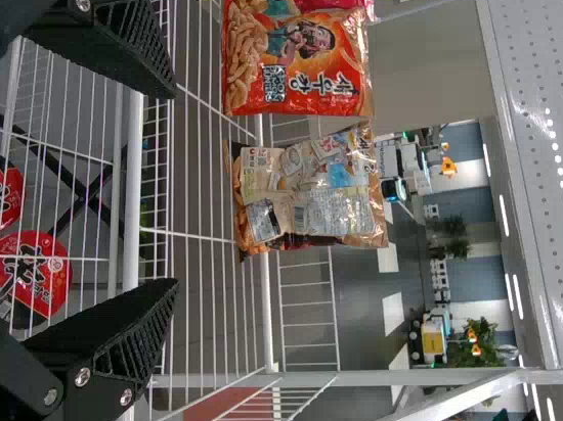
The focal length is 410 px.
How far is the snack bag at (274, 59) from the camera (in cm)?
56.9
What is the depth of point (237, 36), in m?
0.538
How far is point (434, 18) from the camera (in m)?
1.659
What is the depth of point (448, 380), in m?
0.471
